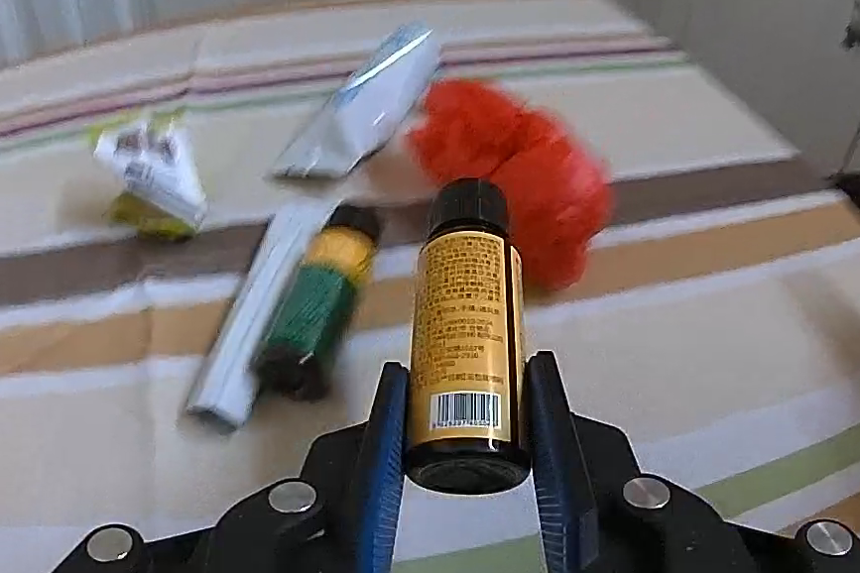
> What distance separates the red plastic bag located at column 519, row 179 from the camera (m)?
0.192 meters.
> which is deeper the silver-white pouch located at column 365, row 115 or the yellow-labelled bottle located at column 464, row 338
The silver-white pouch.
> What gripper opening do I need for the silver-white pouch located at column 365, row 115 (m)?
0.032 meters.
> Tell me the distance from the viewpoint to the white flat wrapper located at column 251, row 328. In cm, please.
17.2 centimeters.
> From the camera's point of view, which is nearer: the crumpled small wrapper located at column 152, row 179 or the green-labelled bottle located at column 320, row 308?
The green-labelled bottle.
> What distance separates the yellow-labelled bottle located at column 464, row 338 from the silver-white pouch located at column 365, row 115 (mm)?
161 millimeters.
